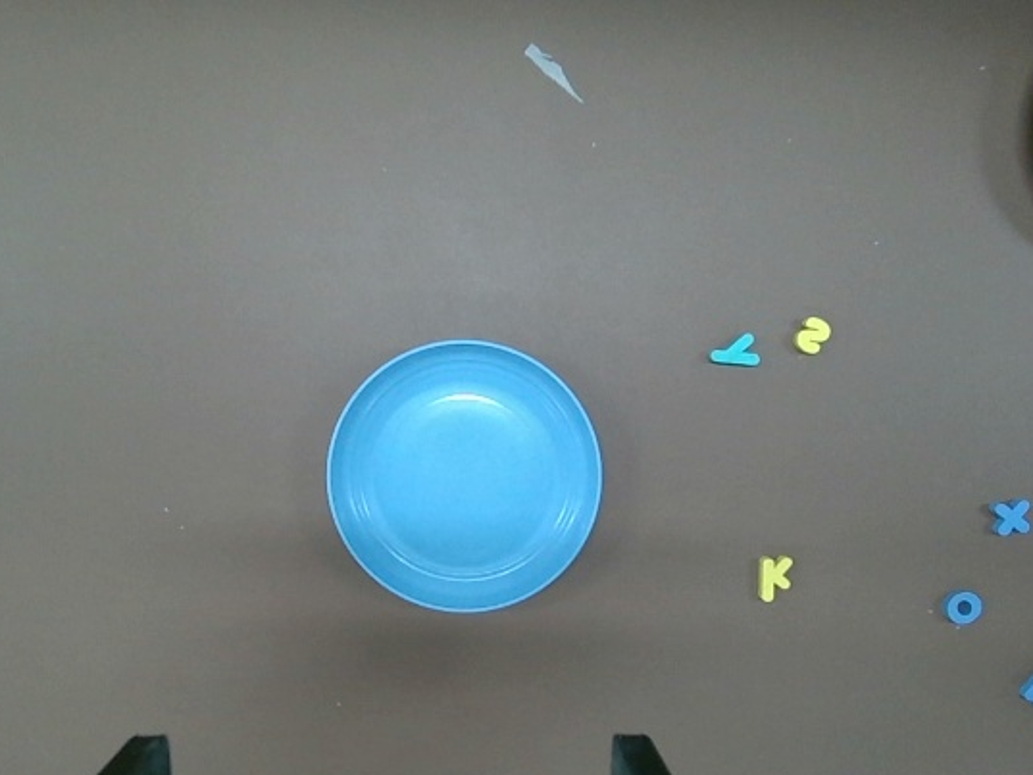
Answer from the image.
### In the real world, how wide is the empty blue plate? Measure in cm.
approximately 19.9 cm

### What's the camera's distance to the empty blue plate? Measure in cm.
approximately 55.3 cm

